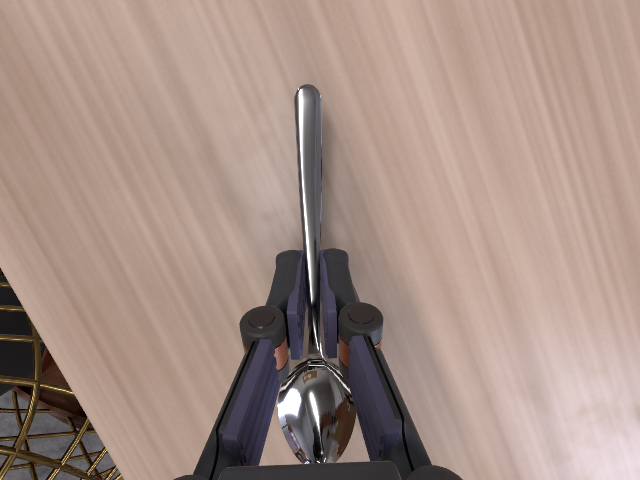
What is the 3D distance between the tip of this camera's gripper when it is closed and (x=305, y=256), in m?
0.016

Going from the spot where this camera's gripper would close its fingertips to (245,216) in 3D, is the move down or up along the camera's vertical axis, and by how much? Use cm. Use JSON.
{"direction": "up", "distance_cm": 3.6}

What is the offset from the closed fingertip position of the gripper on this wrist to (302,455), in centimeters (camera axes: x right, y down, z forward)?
(-0.6, 9.0, 2.0)

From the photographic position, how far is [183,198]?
0.574ft

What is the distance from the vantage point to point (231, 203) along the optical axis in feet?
0.576

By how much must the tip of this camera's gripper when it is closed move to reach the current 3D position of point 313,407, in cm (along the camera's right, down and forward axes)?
(0.0, 6.8, 2.6)

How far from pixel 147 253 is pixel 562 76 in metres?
0.261

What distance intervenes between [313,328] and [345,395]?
4.5 cm

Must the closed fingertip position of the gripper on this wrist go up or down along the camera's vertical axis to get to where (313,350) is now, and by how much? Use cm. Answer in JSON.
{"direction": "down", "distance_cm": 3.0}

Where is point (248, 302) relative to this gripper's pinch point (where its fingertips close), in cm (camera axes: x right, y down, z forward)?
(-4.1, 1.7, 4.9)

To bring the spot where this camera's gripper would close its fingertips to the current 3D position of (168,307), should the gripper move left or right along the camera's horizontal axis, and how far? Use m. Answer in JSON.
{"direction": "left", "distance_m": 0.090}

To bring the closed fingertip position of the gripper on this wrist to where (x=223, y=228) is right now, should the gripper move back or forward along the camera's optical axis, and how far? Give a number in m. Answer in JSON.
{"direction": "forward", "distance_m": 0.043}

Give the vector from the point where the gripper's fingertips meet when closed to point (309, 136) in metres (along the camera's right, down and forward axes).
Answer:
(-0.002, -0.071, 0.007)

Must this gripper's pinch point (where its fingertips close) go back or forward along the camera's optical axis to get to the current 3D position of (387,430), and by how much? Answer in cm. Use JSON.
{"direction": "back", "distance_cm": 6.7}

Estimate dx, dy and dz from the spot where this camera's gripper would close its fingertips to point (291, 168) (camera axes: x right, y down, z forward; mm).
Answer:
(-13, -63, 39)

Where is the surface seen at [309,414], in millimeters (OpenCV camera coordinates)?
(-6, 94, 161)

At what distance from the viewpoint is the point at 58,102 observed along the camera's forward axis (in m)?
0.167

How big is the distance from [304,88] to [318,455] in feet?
0.604

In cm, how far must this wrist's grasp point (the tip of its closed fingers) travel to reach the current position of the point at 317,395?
6.7

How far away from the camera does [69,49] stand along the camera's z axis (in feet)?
0.536
